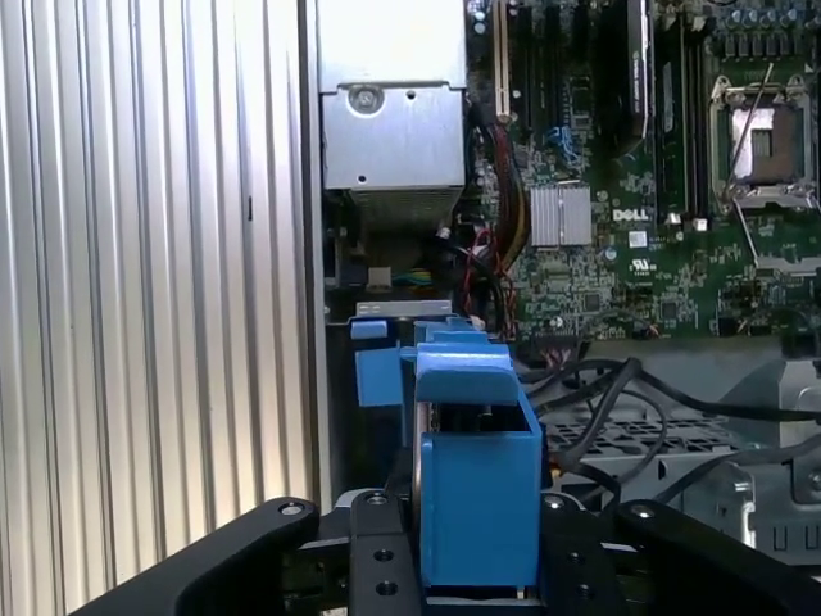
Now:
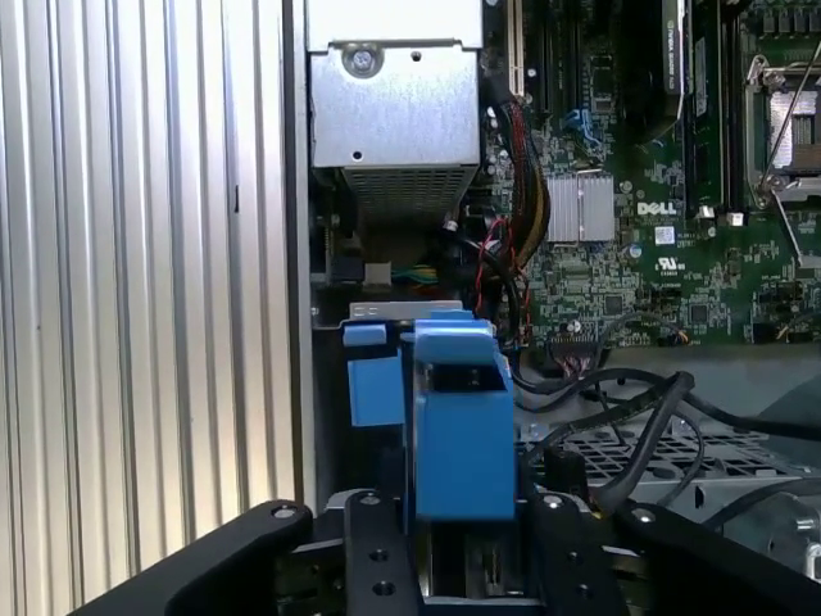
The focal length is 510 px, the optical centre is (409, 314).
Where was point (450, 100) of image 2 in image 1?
[440, 133]
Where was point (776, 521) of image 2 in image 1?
[722, 486]
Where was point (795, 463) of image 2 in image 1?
[749, 441]
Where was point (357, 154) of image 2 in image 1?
[362, 178]
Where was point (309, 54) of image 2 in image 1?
[321, 94]
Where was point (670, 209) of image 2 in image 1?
[642, 216]
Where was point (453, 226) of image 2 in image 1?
[446, 233]
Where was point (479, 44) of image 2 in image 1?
[463, 83]
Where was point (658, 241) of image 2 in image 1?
[632, 245]
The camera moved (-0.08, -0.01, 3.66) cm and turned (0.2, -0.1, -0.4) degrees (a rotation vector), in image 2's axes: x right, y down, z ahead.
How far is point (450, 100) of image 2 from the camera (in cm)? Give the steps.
Match in image 1: (440, 133)
Lens distortion: small
With the camera's turn undone = (440, 133) rotated by (-0.2, 0.1, 0.4) degrees = (442, 135)
Disparity in y = 135 - 100 = 35 px
Pixels from centre = 135 - 314 = -179 px
Depth = (focal length * move down - pixels from centre * move ahead) / disparity = (510 * (-0.01) - (-179) * 3.66) / 35 = (-5.1 - (-655.14)) / 35 = 650.04 / 35 = 18.6 cm
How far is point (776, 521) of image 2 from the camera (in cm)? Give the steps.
Match in image 1: (722, 486)
Lens distortion: small
With the camera's turn undone = (722, 486) rotated by (-0.2, 0.1, 0.4) degrees = (722, 490)
Disparity in x = 722 - 776 = -54 px
Pixels from centre = 722 - 409 = 313 px
Depth = (focal length * move right - pixels from centre * move ahead) / disparity = (510 * (-0.08) - 313 * 3.66) / (-54) = (-40.8 - 1145.58) / (-54) = -1186.38 / (-54) = 22.0 cm
